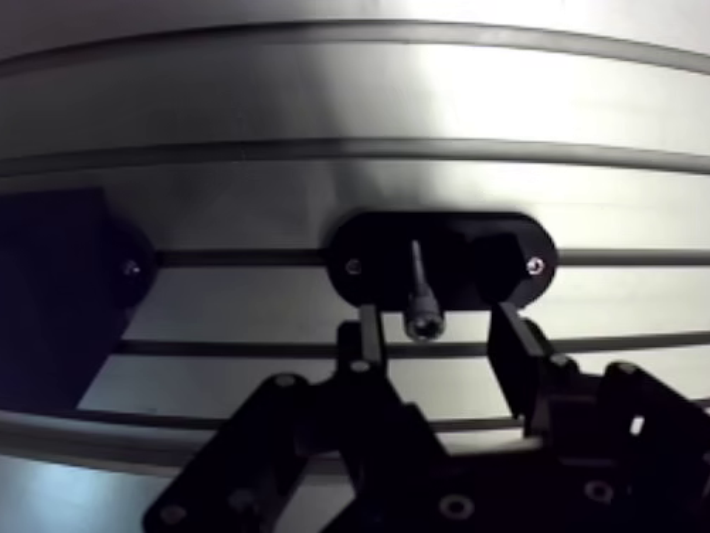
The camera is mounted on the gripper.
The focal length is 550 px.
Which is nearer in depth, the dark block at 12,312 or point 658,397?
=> point 658,397
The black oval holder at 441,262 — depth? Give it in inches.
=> 9.2
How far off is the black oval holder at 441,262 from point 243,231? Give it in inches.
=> 3.5
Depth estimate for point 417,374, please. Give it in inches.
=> 10.7
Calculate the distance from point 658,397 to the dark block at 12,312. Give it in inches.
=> 8.5
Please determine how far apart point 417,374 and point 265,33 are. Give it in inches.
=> 7.0
